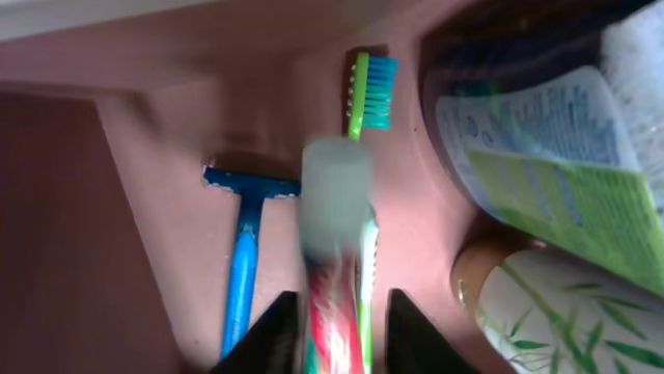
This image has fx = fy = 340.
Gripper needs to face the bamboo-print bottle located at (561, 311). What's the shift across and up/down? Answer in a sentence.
Move 7.5cm to the right and 1.2cm down.
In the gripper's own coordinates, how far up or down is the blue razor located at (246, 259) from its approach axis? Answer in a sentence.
The up/down offset of the blue razor located at (246, 259) from the tool axis, in the end effector's frame, is 2.0cm down.
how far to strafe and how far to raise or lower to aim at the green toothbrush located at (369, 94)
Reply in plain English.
1.6cm to the right and 4.5cm up to line up with the green toothbrush located at (369, 94).
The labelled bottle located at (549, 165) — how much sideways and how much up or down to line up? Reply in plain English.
5.7cm to the right and 3.9cm up to line up with the labelled bottle located at (549, 165).
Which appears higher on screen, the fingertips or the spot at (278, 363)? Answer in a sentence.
The fingertips are higher in the image.
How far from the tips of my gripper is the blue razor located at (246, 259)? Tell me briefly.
Something like 6.3cm.
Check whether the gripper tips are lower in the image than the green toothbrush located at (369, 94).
Yes.
